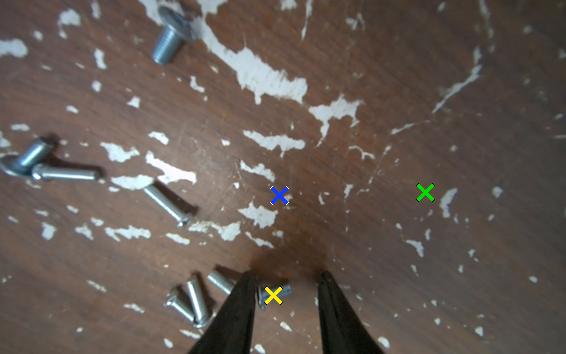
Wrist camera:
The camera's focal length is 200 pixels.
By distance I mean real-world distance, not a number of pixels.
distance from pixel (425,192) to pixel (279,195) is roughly 60 millimeters
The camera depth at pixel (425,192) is 81 millimeters.
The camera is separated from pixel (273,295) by 94 millimeters.
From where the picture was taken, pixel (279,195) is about 84 millimeters away.
